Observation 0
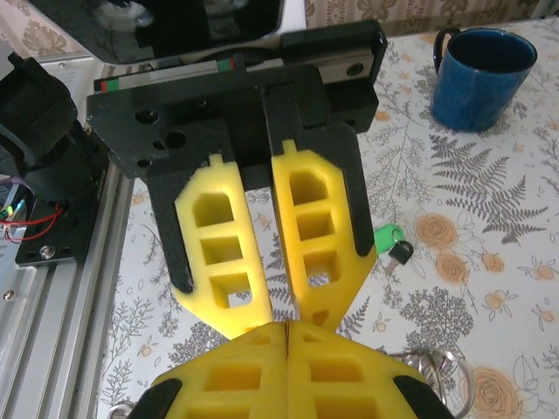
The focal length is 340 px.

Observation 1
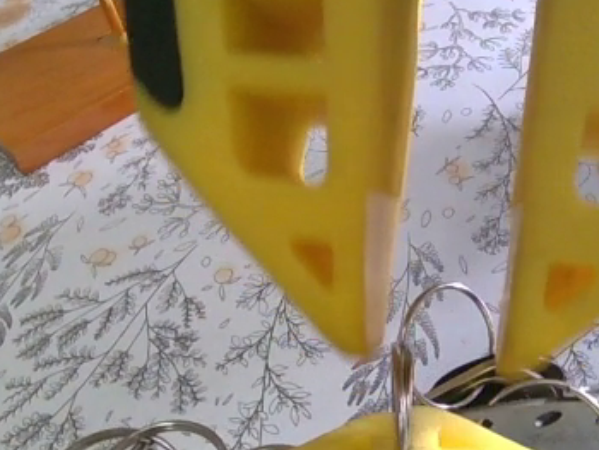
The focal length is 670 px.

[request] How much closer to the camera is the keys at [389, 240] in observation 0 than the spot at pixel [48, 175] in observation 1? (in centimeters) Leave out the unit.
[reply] 7.3
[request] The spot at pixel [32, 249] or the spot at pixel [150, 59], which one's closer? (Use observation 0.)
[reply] spot at pixel [150, 59]
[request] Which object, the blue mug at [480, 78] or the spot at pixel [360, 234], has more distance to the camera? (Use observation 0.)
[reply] blue mug at [480, 78]
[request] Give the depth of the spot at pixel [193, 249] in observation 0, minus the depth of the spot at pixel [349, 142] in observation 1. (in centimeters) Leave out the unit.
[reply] 3.4
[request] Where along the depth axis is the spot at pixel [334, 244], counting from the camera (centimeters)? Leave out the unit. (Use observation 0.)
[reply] 10.5
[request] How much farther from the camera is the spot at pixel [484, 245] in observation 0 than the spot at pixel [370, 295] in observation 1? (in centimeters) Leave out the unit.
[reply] 25.2
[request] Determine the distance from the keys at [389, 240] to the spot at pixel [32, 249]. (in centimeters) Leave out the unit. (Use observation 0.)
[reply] 36.3
